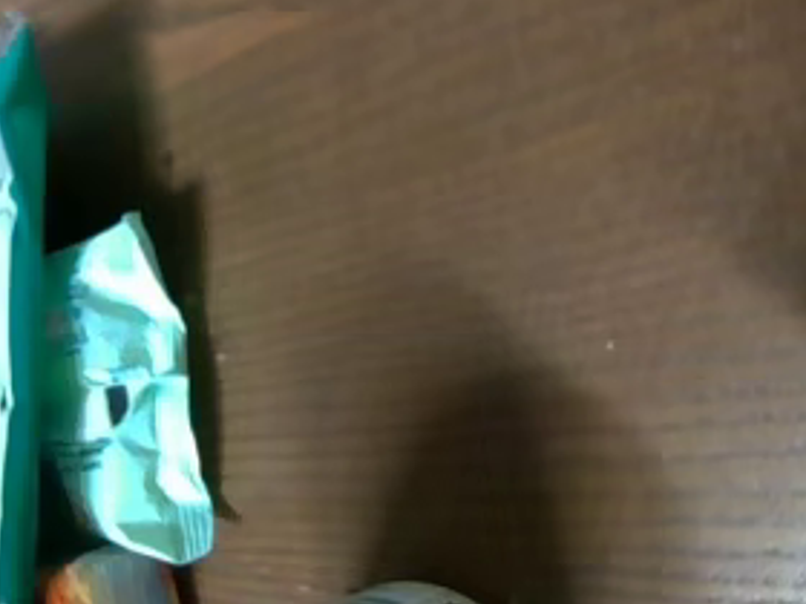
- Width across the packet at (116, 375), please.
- ~3.6 cm
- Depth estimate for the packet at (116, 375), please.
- ~22.1 cm
